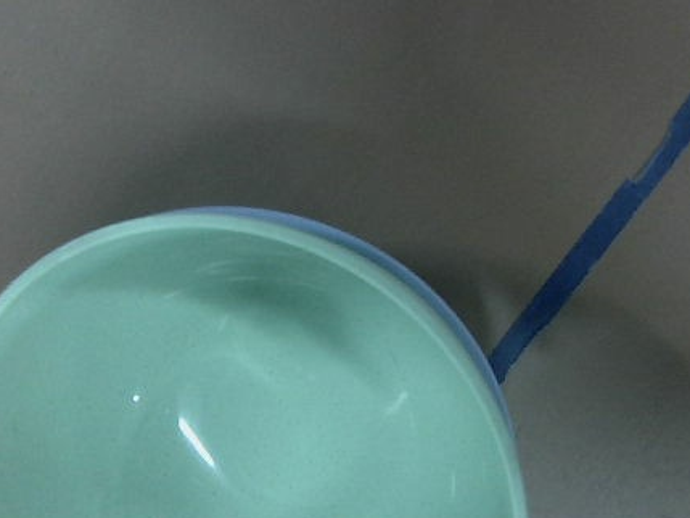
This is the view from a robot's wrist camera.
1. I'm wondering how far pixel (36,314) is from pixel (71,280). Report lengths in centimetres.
1.2 centimetres
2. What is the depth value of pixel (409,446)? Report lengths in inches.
9.4 inches
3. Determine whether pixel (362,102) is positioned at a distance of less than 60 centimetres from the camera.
yep
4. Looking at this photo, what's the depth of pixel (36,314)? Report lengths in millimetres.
202 millimetres
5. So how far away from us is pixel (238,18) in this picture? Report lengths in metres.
0.253 metres
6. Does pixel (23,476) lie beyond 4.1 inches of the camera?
yep
